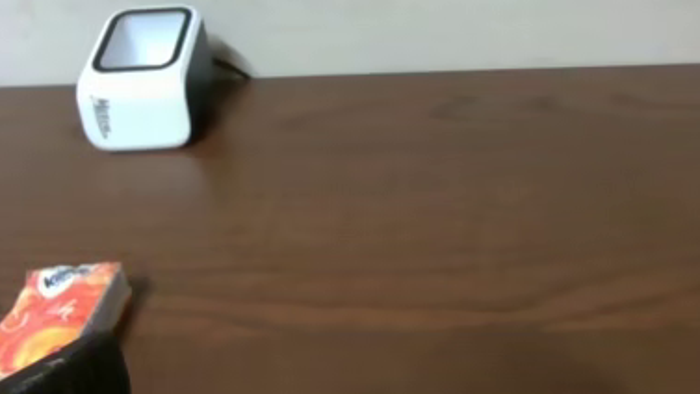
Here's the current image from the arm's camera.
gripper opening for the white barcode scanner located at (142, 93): 102 mm
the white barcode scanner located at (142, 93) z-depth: 471 mm
